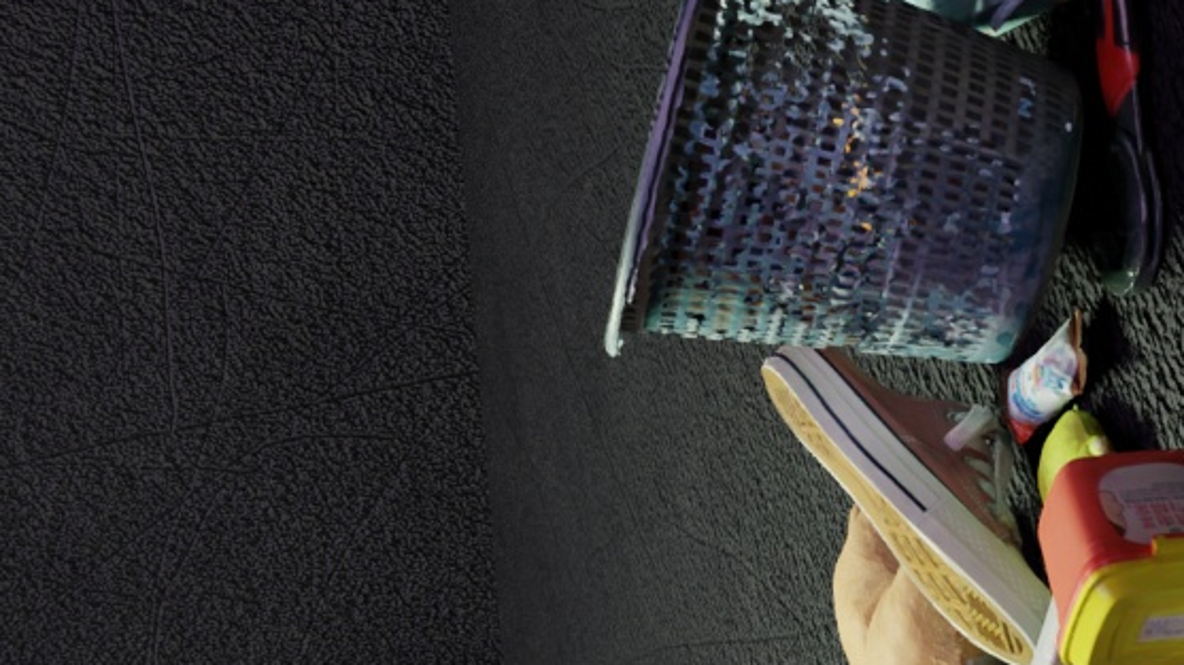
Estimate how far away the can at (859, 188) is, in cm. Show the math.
Edge pixels: (878, 104), (885, 353)
Physical size ≈ 14.4 cm
Size in the image = √((885 - 878)² + (353 - 104)²) = 249 px
Focal length ≈ 1950 px
Distance = focal length × physical size / size in the image = 1950 × 14.4 / 249 = 112.8 cm
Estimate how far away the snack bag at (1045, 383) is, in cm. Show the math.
Edge pixels: (1080, 309), (1017, 442)
Physical size ≈ 7.6 cm
Size in the image = √((1080 - 1017)² + (442 - 309)²) = 147 px
Distance = focal length × physical size / size in the image = 1950 × 7.6 / 147 = 100.8 cm
